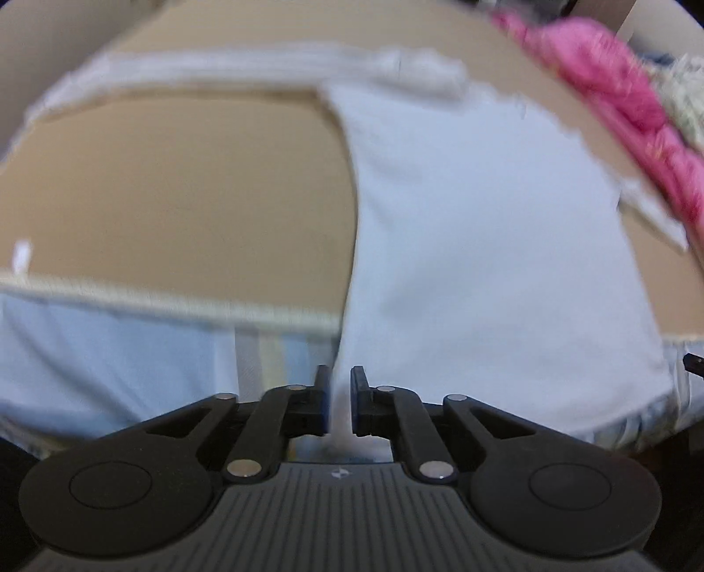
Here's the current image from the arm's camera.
The spot at (237, 320) is how far from the camera in mm?

207 mm

Where in the image can you see the tan mattress? If something is missing from the image, reply N/A.

(175, 197)

I want the one farther from the camera, the spot at (437, 122) or the spot at (469, 27).

the spot at (469, 27)

Where in the image can you see the blue striped sheet? If something is missing from the image, reply N/A.

(110, 361)

